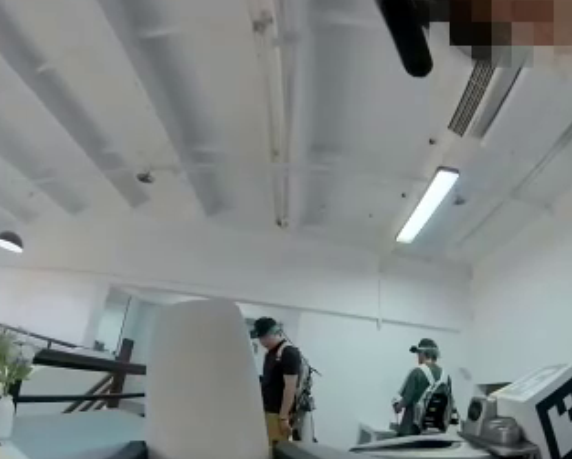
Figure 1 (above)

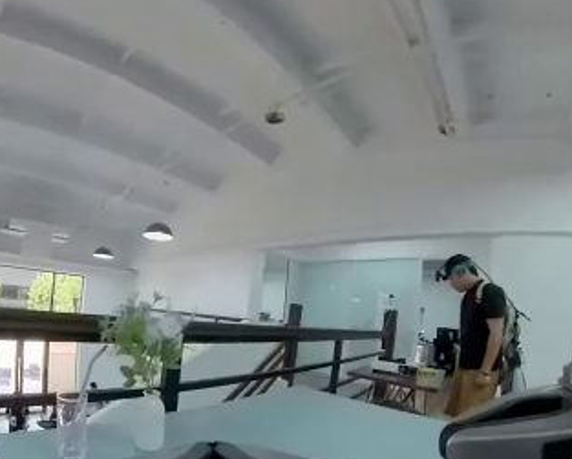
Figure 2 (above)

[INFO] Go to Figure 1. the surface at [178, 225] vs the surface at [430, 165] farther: The surface at [178, 225]
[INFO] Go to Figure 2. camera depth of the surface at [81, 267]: 498 centimetres
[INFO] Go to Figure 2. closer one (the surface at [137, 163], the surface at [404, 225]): The surface at [404, 225]
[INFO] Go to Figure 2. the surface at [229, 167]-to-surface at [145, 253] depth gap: 98 centimetres
